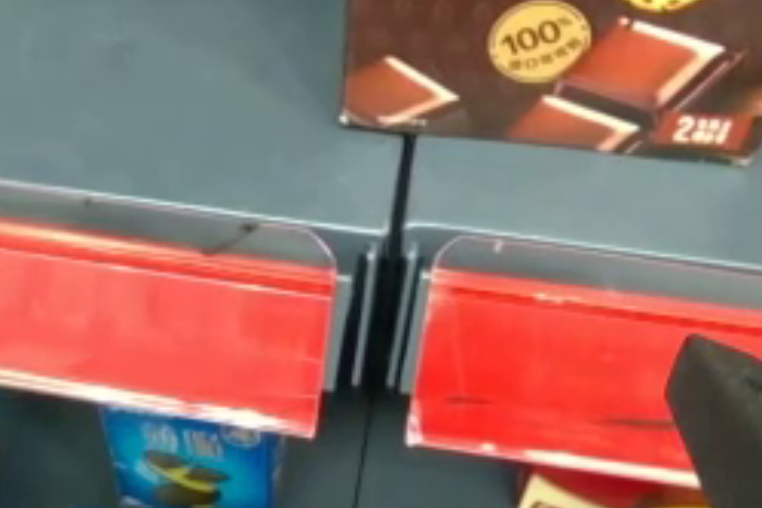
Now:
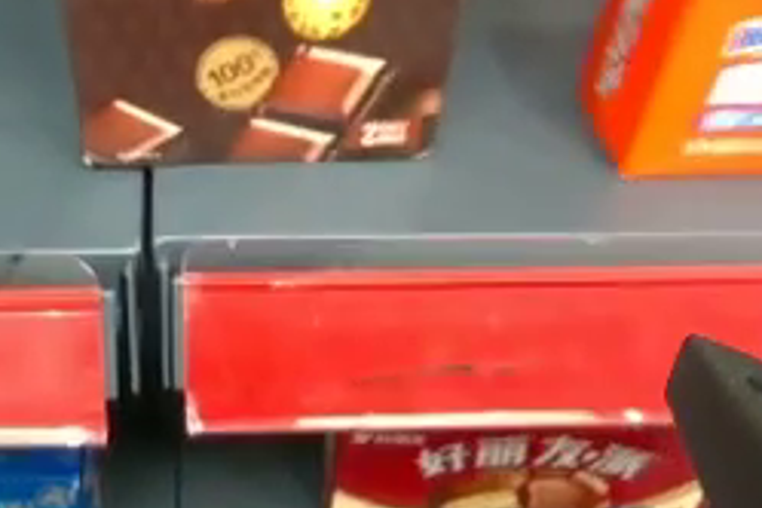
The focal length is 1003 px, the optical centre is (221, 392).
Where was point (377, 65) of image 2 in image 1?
[716, 50]
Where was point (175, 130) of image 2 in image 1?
[451, 97]
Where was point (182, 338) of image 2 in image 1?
[417, 338]
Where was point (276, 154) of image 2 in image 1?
[565, 139]
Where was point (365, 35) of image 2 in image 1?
[710, 11]
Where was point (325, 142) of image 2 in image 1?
[628, 132]
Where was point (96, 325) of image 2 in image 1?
[325, 310]
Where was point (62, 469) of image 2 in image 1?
hidden
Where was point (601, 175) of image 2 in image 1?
out of view
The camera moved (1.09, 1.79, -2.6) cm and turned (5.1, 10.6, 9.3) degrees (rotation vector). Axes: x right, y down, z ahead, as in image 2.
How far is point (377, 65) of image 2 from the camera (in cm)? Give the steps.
Same point in image 1: (716, 50)
Lens distortion: small
With the camera's turn undone = (716, 50) rotated by (-5.1, -10.6, -9.3) degrees = (445, 111)
Parallax in x = 445 − 377 = 68 px
Pixels from centre = 445 − 221 = 224 px
Depth = (focal length × move right − pixels from centre × move ahead) ÷ parallax = (1003 × 1.09 − 224 × (-2.6)) ÷ 68 = (1093.27 − (-582.4)) ÷ 68 = 1675.67 ÷ 68 = 24.6 cm
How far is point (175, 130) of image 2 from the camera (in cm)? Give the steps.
Same point in image 1: (451, 97)
Lens distortion: small
With the camera's turn undone = (451, 97) rotated by (-5.1, -10.6, -9.3) degrees = (218, 180)
Parallax in y = 180 − 130 = 50 px
Pixels from centre = 180 − 392 = -212 px
Depth = (focal length × move down − pixels from centre × move ahead) ÷ parallax = (1003 × 1.79 − (-212) × (-2.6)) ÷ 50 = (1795.37 − 551.2) ÷ 50 = 1244.17 ÷ 50 = 24.9 cm
